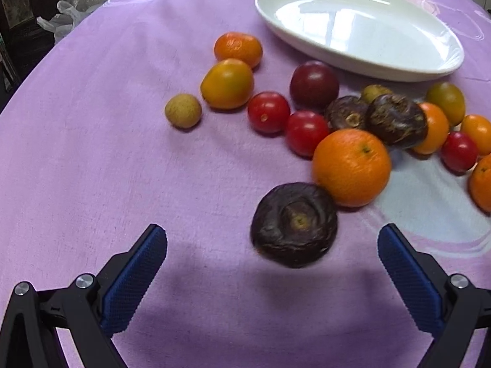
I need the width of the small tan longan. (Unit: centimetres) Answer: 3 cm
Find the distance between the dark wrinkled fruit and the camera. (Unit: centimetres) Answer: 12 cm
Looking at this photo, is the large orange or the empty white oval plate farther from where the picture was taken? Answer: The empty white oval plate
